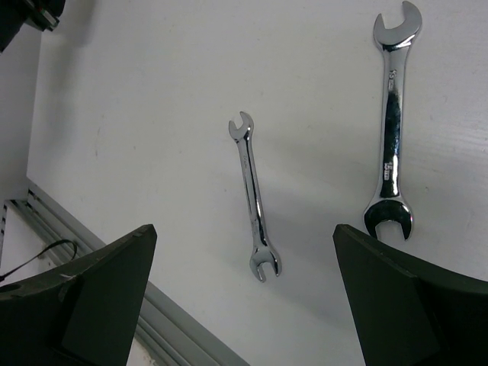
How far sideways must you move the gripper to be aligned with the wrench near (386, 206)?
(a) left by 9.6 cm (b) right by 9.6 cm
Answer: (b)
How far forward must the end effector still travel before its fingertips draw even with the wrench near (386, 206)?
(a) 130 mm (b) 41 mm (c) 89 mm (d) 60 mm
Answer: (b)
